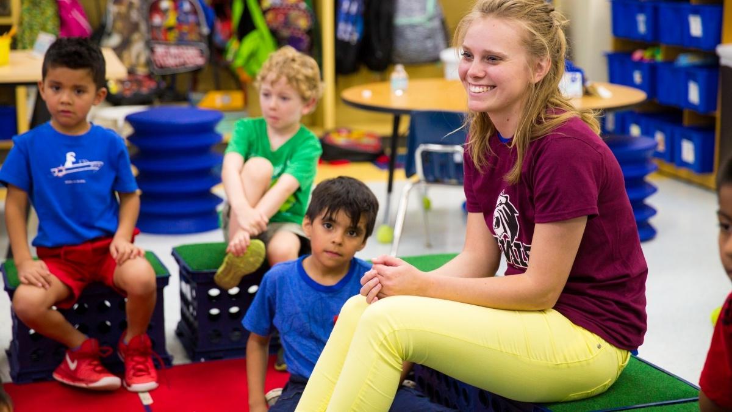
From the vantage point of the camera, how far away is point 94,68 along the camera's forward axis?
260 centimetres

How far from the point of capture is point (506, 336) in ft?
5.70

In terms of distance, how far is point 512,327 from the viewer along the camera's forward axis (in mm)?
1746

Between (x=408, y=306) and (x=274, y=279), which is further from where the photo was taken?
(x=274, y=279)

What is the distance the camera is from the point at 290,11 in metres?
5.85

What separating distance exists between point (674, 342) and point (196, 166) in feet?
7.51

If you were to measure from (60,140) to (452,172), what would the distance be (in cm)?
168

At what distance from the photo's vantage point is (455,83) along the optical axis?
456cm

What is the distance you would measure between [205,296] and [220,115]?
1.89m

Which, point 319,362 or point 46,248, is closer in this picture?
point 319,362

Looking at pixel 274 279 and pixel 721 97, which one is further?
pixel 721 97

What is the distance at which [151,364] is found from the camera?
264cm

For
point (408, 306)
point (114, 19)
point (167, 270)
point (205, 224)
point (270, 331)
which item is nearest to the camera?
point (408, 306)

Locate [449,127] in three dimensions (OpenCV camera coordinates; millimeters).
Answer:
(322, -302, 3684)

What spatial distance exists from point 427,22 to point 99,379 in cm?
418

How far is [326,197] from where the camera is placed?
2162 millimetres

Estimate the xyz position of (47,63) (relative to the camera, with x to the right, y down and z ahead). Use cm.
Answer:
(-86, -38, 258)

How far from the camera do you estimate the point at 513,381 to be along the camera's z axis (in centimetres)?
175

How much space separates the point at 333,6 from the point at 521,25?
14.6 feet

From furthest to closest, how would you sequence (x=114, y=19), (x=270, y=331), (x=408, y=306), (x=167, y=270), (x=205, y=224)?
(x=114, y=19) > (x=205, y=224) > (x=167, y=270) > (x=270, y=331) > (x=408, y=306)

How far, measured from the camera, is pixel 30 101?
5.53m

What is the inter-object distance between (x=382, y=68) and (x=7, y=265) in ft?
12.7

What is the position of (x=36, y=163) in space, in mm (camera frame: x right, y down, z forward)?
(-889, -114, 2574)
